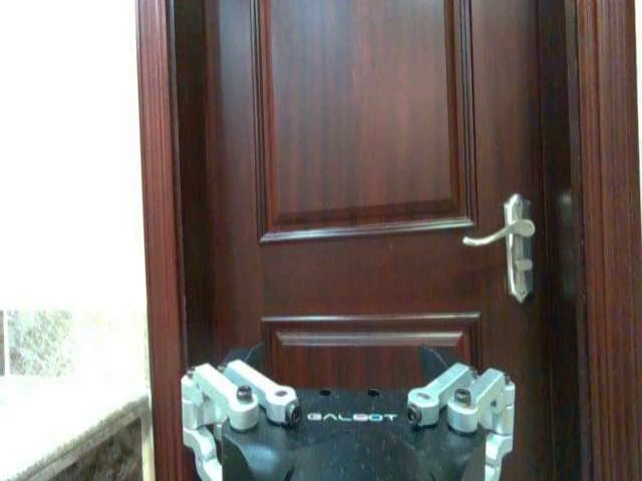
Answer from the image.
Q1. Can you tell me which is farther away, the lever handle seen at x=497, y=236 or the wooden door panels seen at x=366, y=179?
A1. The wooden door panels.

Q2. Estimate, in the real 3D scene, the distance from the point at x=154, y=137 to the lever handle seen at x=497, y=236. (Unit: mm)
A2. Approx. 663 millimeters.

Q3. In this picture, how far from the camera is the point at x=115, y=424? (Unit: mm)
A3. Approx. 562 millimeters.

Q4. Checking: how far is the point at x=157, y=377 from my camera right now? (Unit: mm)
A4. Approx. 640 millimeters.

